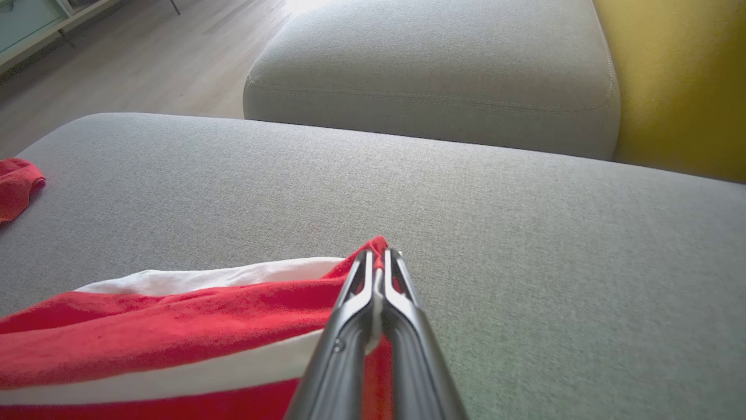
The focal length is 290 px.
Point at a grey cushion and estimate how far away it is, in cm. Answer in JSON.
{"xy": [431, 75], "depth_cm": 37.3}
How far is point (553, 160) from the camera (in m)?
0.243
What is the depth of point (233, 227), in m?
0.218
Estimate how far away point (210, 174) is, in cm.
26.1
